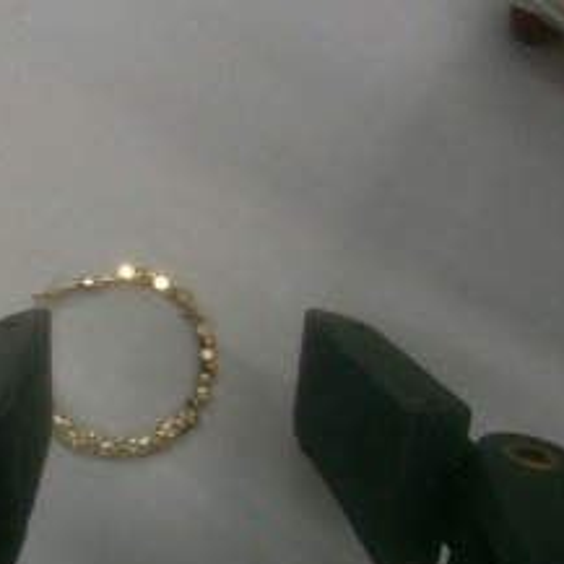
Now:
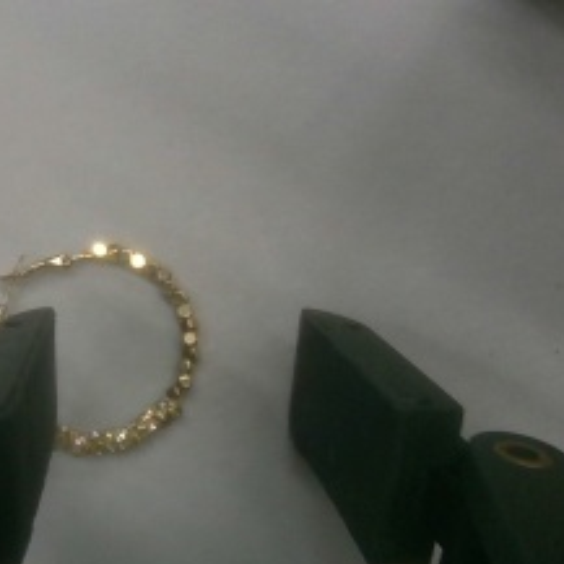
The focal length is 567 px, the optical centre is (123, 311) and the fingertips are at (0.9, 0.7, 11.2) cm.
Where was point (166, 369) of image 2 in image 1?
[185, 382]
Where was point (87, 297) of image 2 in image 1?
[115, 316]
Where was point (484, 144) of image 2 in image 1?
[480, 184]
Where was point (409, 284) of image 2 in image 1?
[408, 309]
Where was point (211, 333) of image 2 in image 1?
[227, 351]
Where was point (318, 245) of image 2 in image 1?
[325, 272]
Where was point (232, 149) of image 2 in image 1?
[248, 183]
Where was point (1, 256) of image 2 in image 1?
[36, 275]
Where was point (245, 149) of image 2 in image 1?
[260, 184]
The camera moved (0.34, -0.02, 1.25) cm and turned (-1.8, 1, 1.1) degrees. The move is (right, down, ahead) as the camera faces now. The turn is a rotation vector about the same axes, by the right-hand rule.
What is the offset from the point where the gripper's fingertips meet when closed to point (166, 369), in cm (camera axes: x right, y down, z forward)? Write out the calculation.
Match in image 1: (185, 382)
Lens distortion: small
Without the rotation = (185, 382) rotated by (1.8, -1, -1.1) degrees = (176, 363)
Disparity in x = 176 − 166 = 10 px
Pixels from centre = 176 − 123 = 53 px
Depth = (focal length × move right − pixels from centre × move ahead) / disparity = (567 × 0.34 − 53 × 1.25) / 10 = (192.78 − 66.25) / 10 = 126.53 / 10 = 12.7 cm
Right of the camera = (x − centre x) × depth / focal length = (166 − 123) × 12.7 / 567 = 1.0 cm
Down from the camera = (y − centre y) × depth / focal length = (369 − 311) × 12.7 / 567 = 1.3 cm
From the fingertips = (right, down, depth) − fingertips = (1.0, 1.3, 12.7) − (0.9, 0.7, 11.2) = (0.1, 0.6, 1.5) cm
Between the fingers? maybe
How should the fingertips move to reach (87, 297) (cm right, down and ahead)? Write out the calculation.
Match in image 1: (115, 316)
Lens distortion: small
Without the rotation = (115, 316) rotated by (1.8, -1, -1.1) degrees = (105, 298)
Disparity in x = 105 − 87 = 18 px
Pixels from centre = 105 − 123 = -18 px
Depth = (focal length × move right − pixels from centre × move ahead) / disparity = (567 × 0.34 − (-18) × 1.25) / 18 = (192.78 − (-22.5)) / 18 = 215.28 / 18 = 12.0 cm
Right of the camera = (x − centre x) × depth / focal length = (87 − 123) × 12.0 / 567 = -0.8 cm
Down from the camera = (y − centre y) × depth / focal length = (297 − 311) × 12.0 / 567 = -0.3 cm
From the fingertips = (right, down, depth) − fingertips = (-0.8, -0.3, 12.0) − (0.9, 0.7, 11.2) = (-1.7, -1.0, 0.8) cm
Between the fingers? maybe
